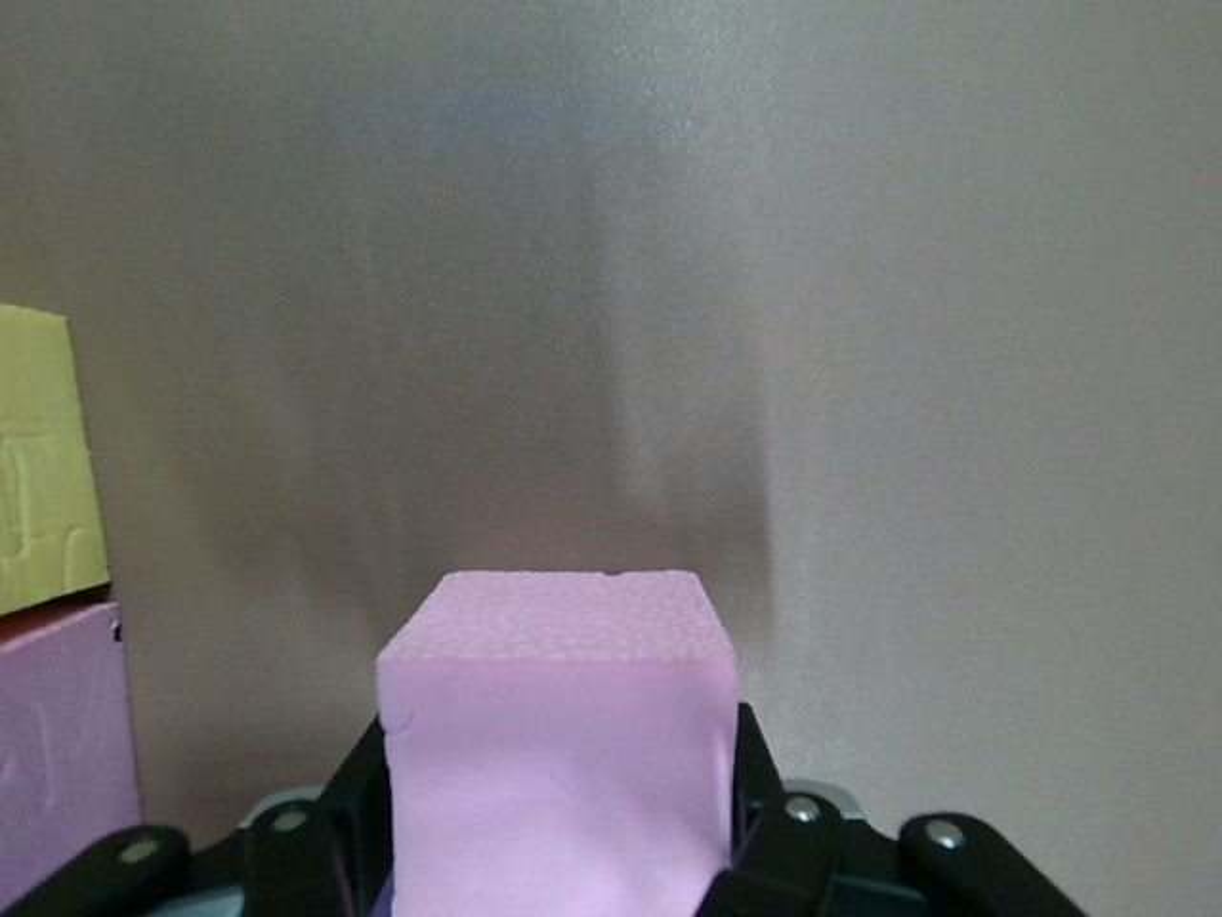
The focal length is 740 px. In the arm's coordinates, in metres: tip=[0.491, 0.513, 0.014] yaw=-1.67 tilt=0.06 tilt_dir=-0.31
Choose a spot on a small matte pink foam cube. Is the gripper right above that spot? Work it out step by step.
Small matte pink foam cube: at (558, 734)
Spot straight below the gripper: (566, 730)
Offset right in the image ~ 0.002 m
Offset up in the image ~ 0.019 m
Image right, in the arm's axes = (cos(yaw), sin(yaw)) = (cos(-1.67), sin(-1.67)) = (-0.099, -0.995)
Image up, in the arm's axes = (-sin(yaw), cos(yaw)) = (0.995, -0.099)
Move = offset right * image right + offset up * image up = 0.002 * (-0.099, -0.995) + 0.019 * (0.995, -0.099) = (0.019, -0.004) m
New position = tip + move = (0.491, 0.513) + (0.019, -0.004) = (0.510, 0.509) m
Length of the move = sqrt(0.019**2 + (-0.004)**2) = 0.019 m
Lined up (within 0.02 m)? 0.019 < 0.02, so yes
